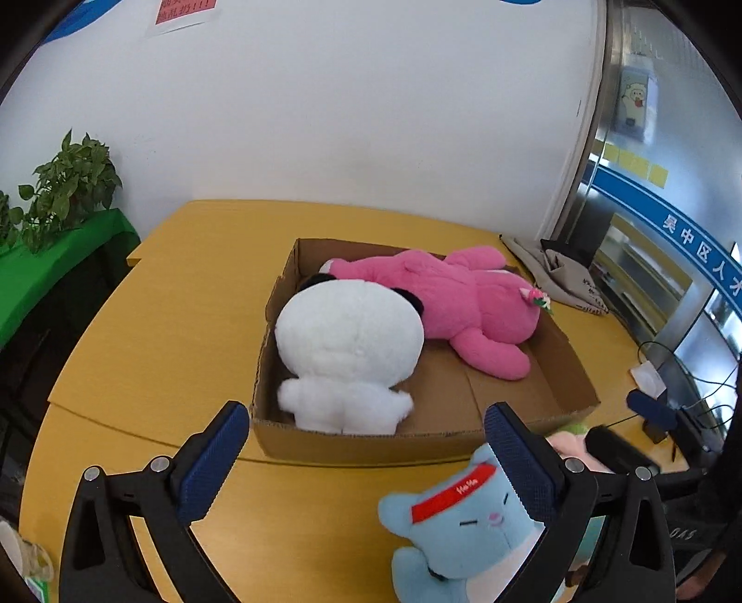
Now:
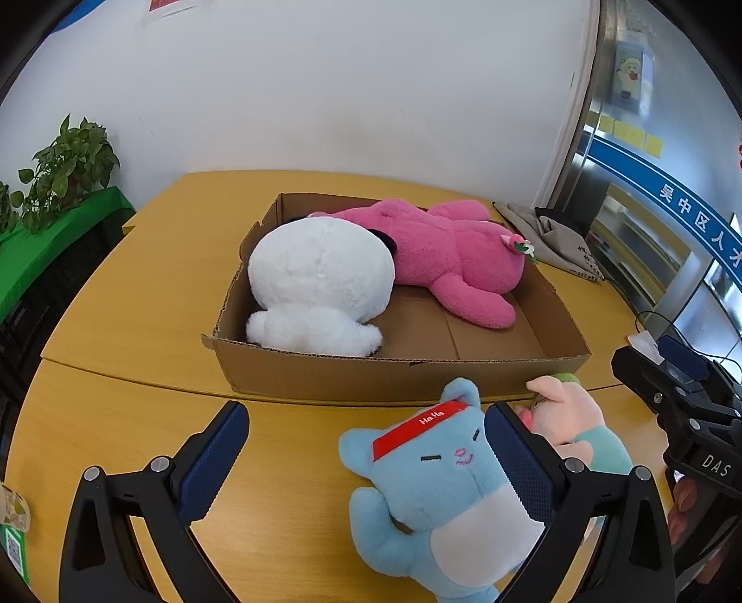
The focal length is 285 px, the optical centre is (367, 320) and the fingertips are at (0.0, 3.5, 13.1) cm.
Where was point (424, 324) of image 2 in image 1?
[446, 379]
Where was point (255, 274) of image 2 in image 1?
[286, 342]
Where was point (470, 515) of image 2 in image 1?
[501, 565]
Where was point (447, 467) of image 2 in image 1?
[482, 529]
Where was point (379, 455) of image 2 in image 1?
[418, 519]
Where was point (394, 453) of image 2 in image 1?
[434, 518]
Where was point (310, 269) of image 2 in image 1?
[348, 346]
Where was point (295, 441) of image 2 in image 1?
[332, 503]
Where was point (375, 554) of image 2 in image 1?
[415, 601]
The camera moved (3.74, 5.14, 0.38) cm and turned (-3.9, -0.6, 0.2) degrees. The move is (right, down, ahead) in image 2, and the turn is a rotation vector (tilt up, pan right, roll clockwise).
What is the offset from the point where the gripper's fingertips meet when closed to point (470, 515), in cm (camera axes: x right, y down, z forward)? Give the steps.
Same point in image 1: (501, 565)
Lens distortion: too large to triangulate
Depth ≈ 15.0 cm
Right of the camera ≈ 6.9 cm
Down from the camera ≈ 13.2 cm
Offset = (right, down, depth) - fingertips = (6.9, 13.2, 15.0) - (0.0, 3.5, 13.1) = (6.9, 9.7, 1.9) cm
Between the fingers? no
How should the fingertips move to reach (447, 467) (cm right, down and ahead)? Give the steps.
Same point in image 1: (482, 529)
Lens distortion: too large to triangulate
Depth ≈ 17.1 cm
Right of the camera ≈ 5.5 cm
Down from the camera ≈ 10.0 cm
Offset = (right, down, depth) - fingertips = (5.5, 10.0, 17.1) - (0.0, 3.5, 13.1) = (5.5, 6.5, 4.0) cm
Between the fingers? no
